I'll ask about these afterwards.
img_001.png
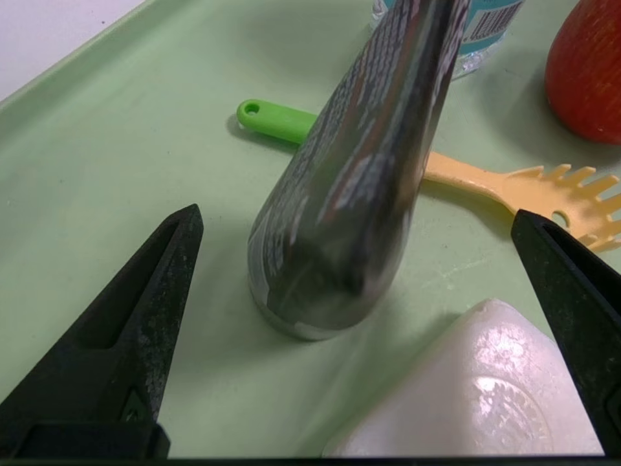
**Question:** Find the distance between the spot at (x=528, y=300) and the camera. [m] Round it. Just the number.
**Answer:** 0.17

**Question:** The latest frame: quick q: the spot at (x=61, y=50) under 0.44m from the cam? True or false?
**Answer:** true

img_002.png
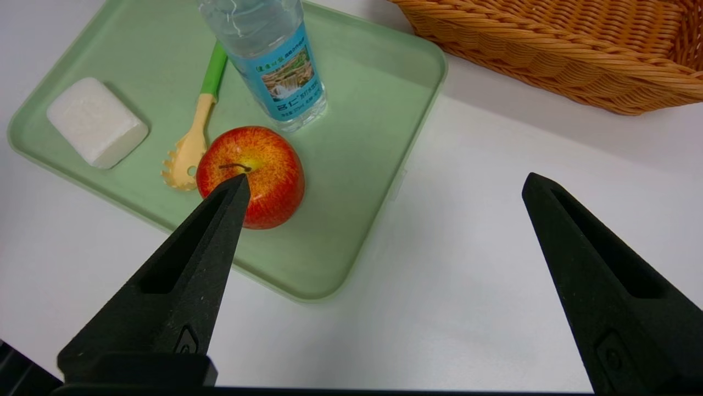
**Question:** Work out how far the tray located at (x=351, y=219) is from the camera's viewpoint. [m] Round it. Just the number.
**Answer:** 0.31

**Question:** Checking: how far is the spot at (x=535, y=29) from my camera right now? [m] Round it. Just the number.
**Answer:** 0.25

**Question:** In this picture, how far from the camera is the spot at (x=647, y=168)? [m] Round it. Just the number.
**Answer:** 0.30

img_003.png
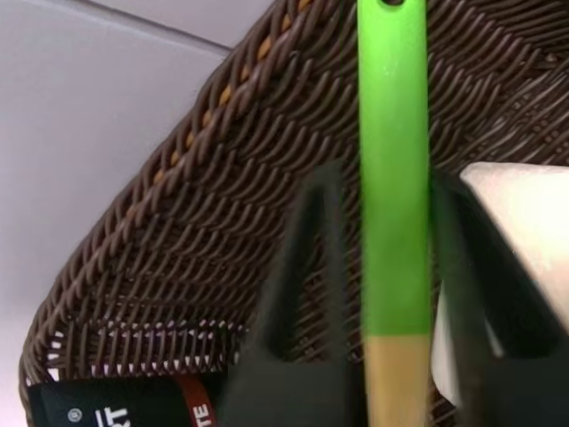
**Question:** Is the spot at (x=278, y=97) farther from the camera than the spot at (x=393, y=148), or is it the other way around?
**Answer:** spot at (x=278, y=97)

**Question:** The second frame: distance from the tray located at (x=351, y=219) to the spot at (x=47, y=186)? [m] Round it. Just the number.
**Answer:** 0.30

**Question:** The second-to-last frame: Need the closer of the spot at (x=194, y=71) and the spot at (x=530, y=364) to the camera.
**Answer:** spot at (x=530, y=364)

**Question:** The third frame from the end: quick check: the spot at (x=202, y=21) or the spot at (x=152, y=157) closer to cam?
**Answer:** spot at (x=152, y=157)

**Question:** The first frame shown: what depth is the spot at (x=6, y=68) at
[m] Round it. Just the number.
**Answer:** 0.18

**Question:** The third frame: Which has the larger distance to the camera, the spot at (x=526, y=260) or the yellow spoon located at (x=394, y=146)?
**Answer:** spot at (x=526, y=260)

